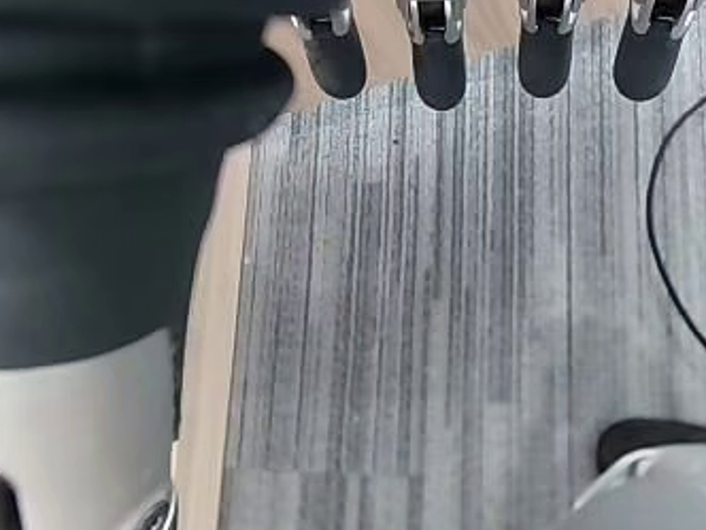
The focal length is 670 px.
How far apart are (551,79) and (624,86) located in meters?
0.02

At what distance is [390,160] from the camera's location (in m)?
0.68

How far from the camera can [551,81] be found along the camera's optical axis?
179 millimetres

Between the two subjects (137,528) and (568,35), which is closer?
(137,528)

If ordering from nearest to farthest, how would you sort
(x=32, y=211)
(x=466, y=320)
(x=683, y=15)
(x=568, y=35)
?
(x=32, y=211) → (x=683, y=15) → (x=568, y=35) → (x=466, y=320)

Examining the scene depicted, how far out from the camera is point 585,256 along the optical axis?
590 millimetres

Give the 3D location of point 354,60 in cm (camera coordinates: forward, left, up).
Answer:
(15.8, 0.0, 4.8)

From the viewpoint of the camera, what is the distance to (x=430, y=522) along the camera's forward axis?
1.987ft

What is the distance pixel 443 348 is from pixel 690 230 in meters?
0.24

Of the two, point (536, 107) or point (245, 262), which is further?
point (245, 262)

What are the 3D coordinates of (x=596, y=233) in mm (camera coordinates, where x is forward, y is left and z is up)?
(590, -219, 29)

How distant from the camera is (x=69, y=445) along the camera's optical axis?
0.07 m

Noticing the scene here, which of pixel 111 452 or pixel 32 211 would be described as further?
pixel 111 452

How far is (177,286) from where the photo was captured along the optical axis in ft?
0.22

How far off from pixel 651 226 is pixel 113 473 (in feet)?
1.89

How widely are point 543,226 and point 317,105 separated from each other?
27.1 cm

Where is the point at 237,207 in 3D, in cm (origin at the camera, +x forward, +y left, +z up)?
(71.4, 12.0, 6.1)

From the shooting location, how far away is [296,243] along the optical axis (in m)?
0.71

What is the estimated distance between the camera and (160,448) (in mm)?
79

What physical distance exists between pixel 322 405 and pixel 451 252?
0.20 metres

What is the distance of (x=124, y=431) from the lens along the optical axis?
7.1cm

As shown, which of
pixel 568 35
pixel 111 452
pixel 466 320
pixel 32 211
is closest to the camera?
pixel 32 211
